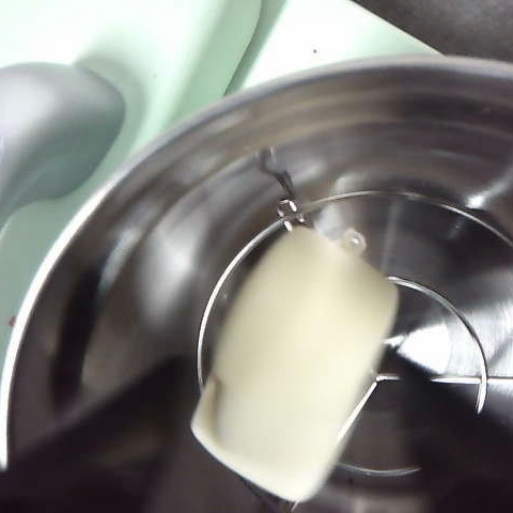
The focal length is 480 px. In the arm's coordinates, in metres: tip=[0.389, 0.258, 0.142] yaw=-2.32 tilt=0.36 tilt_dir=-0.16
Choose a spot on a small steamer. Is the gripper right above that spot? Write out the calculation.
Small steamer: at (401, 195)
Where the gripper would land: (289, 370)
Gap right in the image: about 0.027 m
Gap up in the image: about 0.046 m
Image right, in the arm's axes = (cos(yaw), sin(yaw)) = (cos(-2.32), sin(-2.32)) = (-0.681, -0.732)
Image up, in the arm's axes = (-sin(yaw), cos(yaw)) = (0.732, -0.681)
Move = gap right * image right + gap up * image up = 0.027 * (-0.681, -0.732) + 0.046 * (0.732, -0.681) = (0.015, -0.051) m
New position = tip + move = (0.389, 0.258) + (0.015, -0.051) = (0.404, 0.207) m
Distance to move = sqrt(0.015^2 + (-0.051)^2) = 0.053 m
Lined up (within 0.02 m)? 0.053 >= 0.02, so no
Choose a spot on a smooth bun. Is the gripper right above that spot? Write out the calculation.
Smooth bun: at (293, 364)
Where the gripper would land: (289, 370)
Gap right in the image: about 0.004 m
Gap up in the image: about 0.008 m
Image right, in the arm's axes = (cos(yaw), sin(yaw)) = (cos(-2.32), sin(-2.32)) = (-0.681, -0.732)
Image up, in the arm's axes = (-sin(yaw), cos(yaw)) = (0.732, -0.681)
Move = gap right * image right + gap up * image up = 0.004 * (-0.681, -0.732) + 0.008 * (0.732, -0.681) = (0.003, -0.008) m
New position = tip + move = (0.389, 0.258) + (0.003, -0.008) = (0.392, 0.250) m
Distance to move = sqrt(0.003^2 + (-0.008)^2) = 0.009 m
Lined up (within 0.02 m)? 0.009 < 0.02, so yes
